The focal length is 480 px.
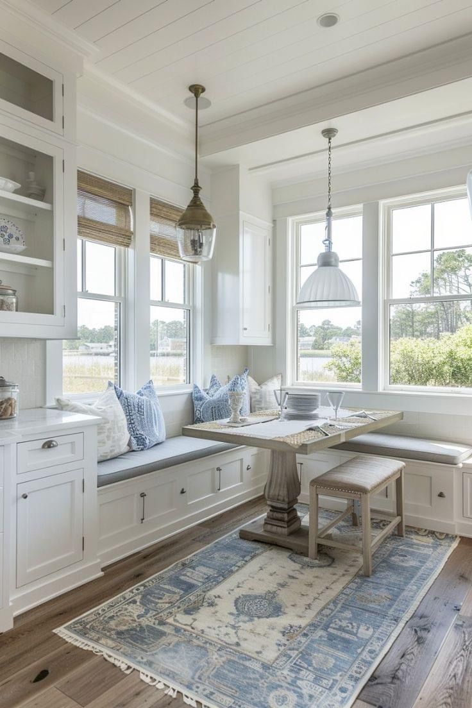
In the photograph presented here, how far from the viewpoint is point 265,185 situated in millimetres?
4656

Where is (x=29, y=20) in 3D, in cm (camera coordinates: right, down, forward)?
(-107, -174, 252)

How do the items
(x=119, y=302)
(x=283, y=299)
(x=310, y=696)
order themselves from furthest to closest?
1. (x=283, y=299)
2. (x=119, y=302)
3. (x=310, y=696)

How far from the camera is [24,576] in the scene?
230 centimetres

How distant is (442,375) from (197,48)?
2.96 m

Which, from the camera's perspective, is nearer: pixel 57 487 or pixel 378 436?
pixel 57 487

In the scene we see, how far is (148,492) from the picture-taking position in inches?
120

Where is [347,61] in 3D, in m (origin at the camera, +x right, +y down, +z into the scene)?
(0.69, -1.81, 2.99)

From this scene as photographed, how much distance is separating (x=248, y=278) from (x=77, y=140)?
183 centimetres

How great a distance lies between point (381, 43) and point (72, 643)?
3.50 meters

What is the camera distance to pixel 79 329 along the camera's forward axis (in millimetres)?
3320

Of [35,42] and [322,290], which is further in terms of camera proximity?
[322,290]

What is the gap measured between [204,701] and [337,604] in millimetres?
890

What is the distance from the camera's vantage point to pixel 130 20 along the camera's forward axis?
8.45 feet

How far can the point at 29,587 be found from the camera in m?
2.32

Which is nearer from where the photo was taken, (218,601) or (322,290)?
(218,601)

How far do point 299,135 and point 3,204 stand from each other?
2.19 m

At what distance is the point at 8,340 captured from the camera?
9.18 ft

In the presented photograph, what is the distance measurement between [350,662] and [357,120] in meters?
3.27

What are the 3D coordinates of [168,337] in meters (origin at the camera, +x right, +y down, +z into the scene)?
(-0.56, -0.14, 4.04)

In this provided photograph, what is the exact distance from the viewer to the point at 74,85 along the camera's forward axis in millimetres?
2834

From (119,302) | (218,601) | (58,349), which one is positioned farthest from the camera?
(119,302)

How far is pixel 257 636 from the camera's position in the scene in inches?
82.7
